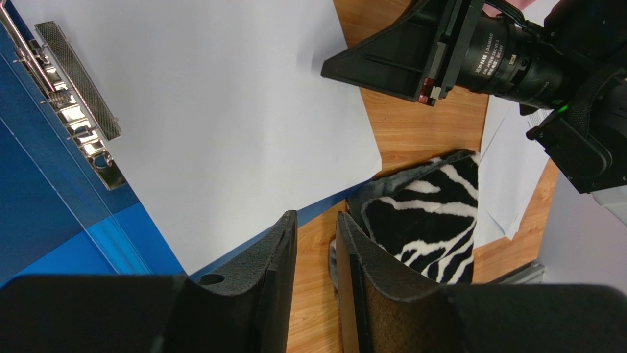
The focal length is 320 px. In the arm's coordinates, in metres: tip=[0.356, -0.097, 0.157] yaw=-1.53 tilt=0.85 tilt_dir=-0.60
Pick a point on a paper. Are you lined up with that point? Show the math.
Paper: pixel (245, 142)
Where the gripper would land, going straight down: (220, 168)
Error right in the picture ≈ 0.022 m
Error up in the picture ≈ 0.021 m
Picture right, in the arm's axes = (cos(yaw), sin(yaw)) = (cos(-1.53), sin(-1.53)) = (0.041, -0.999)
Picture up, in the arm's axes = (-sin(yaw), cos(yaw)) = (0.999, 0.041)
Move = error right × picture right + error up × picture up = 0.022 × (0.041, -0.999) + 0.021 × (0.999, 0.041) = (0.022, -0.021) m
Goal = tip + move = (0.356, -0.097) + (0.022, -0.021) = (0.378, -0.118) m
Length of the move = √(0.022² + (-0.021)²) = 0.030 m
Lined up (within 0.02 m)? 0.030 ≥ 0.02, so no
